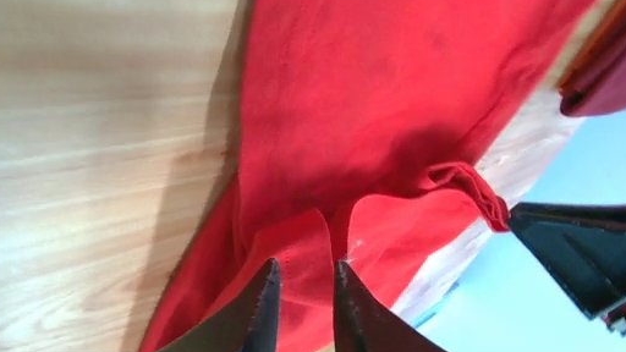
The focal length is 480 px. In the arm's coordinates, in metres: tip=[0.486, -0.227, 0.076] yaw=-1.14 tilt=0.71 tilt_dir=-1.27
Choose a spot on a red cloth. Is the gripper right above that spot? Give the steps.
Red cloth: pixel (407, 25)
Spot straight below the gripper: (199, 156)
Offset right in the image ~ 0.097 m
Offset up in the image ~ 0.018 m
Image right, in the arm's axes = (cos(yaw), sin(yaw)) = (cos(-1.14), sin(-1.14)) = (0.418, -0.909)
Image up, in the arm's axes = (-sin(yaw), cos(yaw)) = (0.909, 0.418)
Move = offset right * image right + offset up * image up = 0.097 * (0.418, -0.909) + 0.018 * (0.909, 0.418) = (0.057, -0.081) m
Target = tip + move = (0.486, -0.227) + (0.057, -0.081) = (0.543, -0.308) m
Length of the move = sqrt(0.057**2 + (-0.081)**2) = 0.099 m
Lined up (within 0.02 m)? 0.099 >= 0.02, so no
